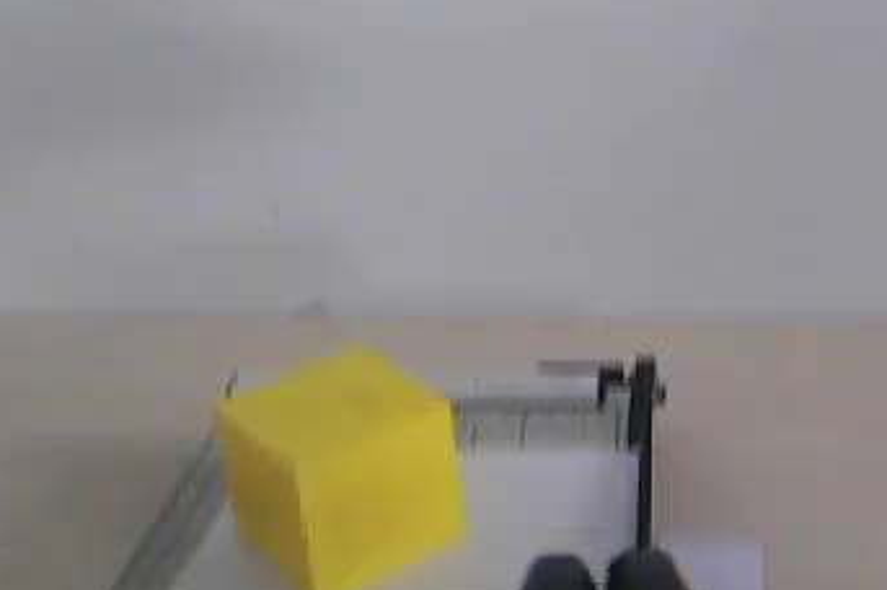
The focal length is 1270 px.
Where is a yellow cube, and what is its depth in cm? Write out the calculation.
Position in the image: (342, 474)
Edges: (303, 366), (387, 575)
Span in the image = √((387 - 303)² + (575 - 366)²) = 225 px
Actual span ≈ 8.1 cm
Depth = focal length · actual span / span in the image = 1270 · 8.1 / 225 = 45.7 cm
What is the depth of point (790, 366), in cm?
66.3
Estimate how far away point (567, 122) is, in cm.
67.1
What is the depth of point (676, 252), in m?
0.70
